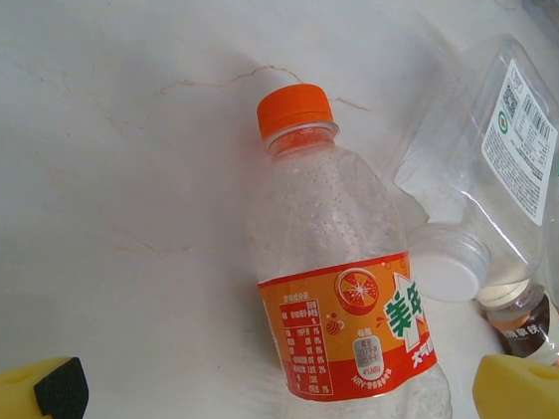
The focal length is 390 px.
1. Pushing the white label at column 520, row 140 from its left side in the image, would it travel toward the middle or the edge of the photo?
The edge.
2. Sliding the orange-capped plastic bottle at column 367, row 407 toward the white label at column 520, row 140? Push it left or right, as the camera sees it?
Right.
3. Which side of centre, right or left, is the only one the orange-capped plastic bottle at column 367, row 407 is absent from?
Left.
